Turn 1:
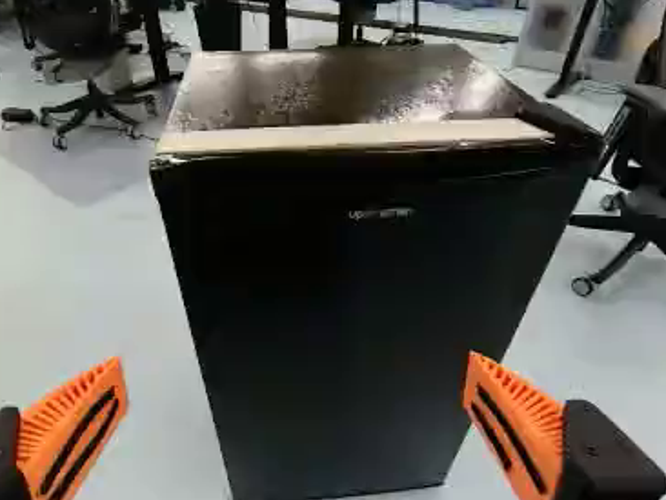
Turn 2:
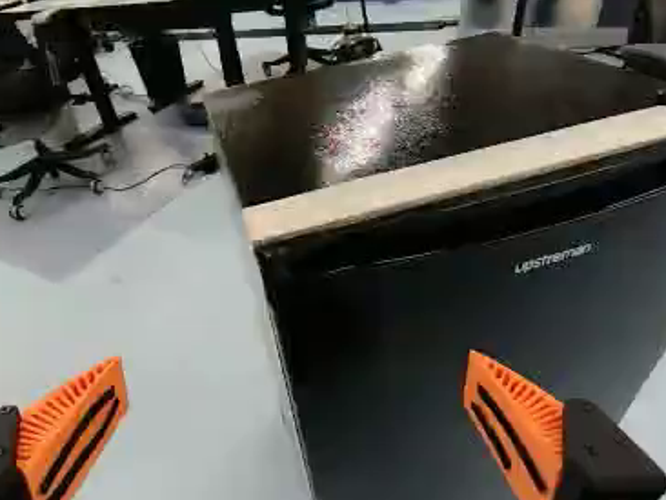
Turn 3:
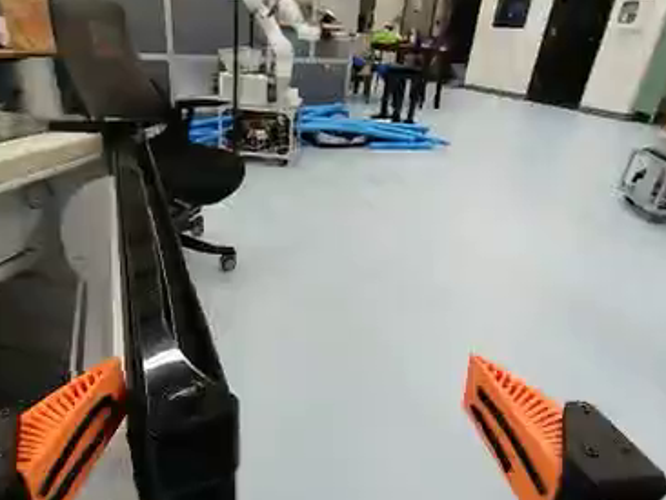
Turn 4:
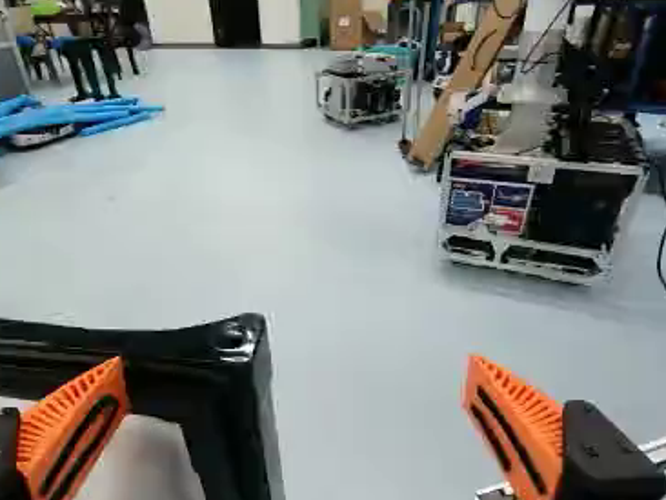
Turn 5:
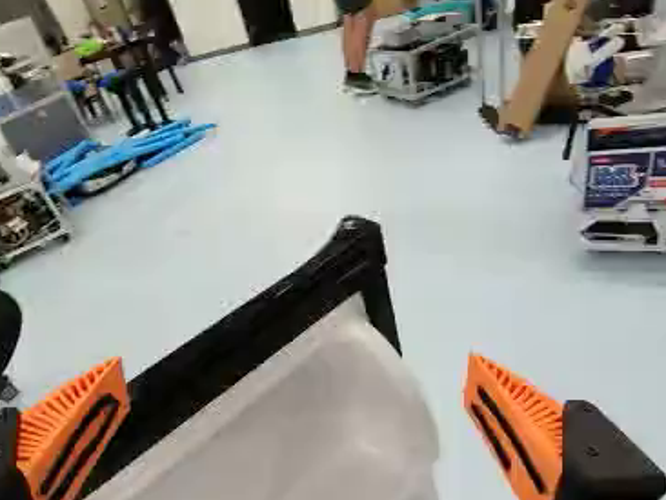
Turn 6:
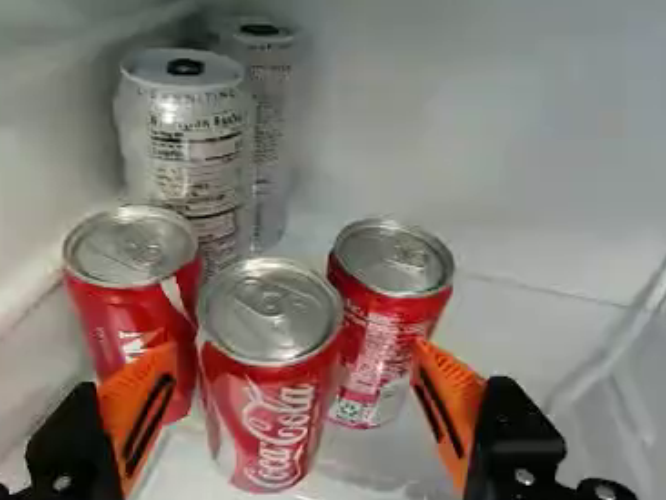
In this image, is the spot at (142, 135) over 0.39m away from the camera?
no
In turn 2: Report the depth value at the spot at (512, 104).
The spot at (512, 104) lies at roughly 0.47m from the camera.
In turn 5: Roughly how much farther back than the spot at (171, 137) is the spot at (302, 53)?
The distance from the camera to the spot at (302, 53) exceeds that to the spot at (171, 137) by 2.17m.
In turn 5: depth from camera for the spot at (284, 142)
The spot at (284, 142) appears at a camera distance of 3.02m.
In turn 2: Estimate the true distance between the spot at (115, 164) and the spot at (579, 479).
Straight-line distance, the spot at (115, 164) to the spot at (579, 479): 2.69m.
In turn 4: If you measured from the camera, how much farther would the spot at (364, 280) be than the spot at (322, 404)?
The spot at (364, 280) sits deeper in the scene than the spot at (322, 404), by 0.49m.
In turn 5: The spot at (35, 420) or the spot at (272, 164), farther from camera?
Checking the spot at (35, 420) against the spot at (272, 164), the farther from the camera turns out to be the spot at (272, 164).
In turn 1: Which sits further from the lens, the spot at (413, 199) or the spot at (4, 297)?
Between the spot at (413, 199) and the spot at (4, 297), the one that lies farther from the camera is the spot at (4, 297).
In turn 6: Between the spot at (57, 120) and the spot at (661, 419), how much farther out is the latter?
With the spot at (57, 120) set to zero depth, the spot at (661, 419) sits at 0.15m.
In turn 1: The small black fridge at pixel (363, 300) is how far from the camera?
Looking through the camera, the small black fridge at pixel (363, 300) is about 0.56m away.
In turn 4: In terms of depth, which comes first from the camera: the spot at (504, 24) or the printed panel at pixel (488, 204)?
For the spot at (504, 24) versus the printed panel at pixel (488, 204), closer to the camera is the printed panel at pixel (488, 204).
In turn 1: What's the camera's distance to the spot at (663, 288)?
Relative to the camera, the spot at (663, 288) sits at a depth of 1.53m.
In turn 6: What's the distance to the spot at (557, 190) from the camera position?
The spot at (557, 190) appears at a camera distance of 0.33m.
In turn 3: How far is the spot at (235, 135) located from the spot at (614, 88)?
The Euclidean distance from the spot at (235, 135) to the spot at (614, 88) measures 5.69m.
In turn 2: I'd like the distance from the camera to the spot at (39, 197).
The distance from the camera to the spot at (39, 197) comes out to 2.17m.
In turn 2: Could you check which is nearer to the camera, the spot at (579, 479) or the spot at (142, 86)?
Of the spot at (579, 479) and the spot at (142, 86), the camera is closer to the spot at (579, 479).
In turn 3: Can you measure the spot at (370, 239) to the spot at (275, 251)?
distance from the spot at (370, 239) to the spot at (275, 251) is roughly 0.51m
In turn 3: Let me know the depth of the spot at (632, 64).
The spot at (632, 64) sits 6.16m from the camera.
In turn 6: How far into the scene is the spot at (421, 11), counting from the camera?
The spot at (421, 11) has a depth from the camera of 0.29m.
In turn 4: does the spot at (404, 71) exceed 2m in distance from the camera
yes
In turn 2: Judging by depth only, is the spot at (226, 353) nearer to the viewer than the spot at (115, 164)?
yes
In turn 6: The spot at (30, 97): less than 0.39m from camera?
yes
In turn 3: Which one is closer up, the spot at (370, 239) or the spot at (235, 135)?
Of the spot at (235, 135) and the spot at (370, 239), the one nearer the lens is the spot at (370, 239).
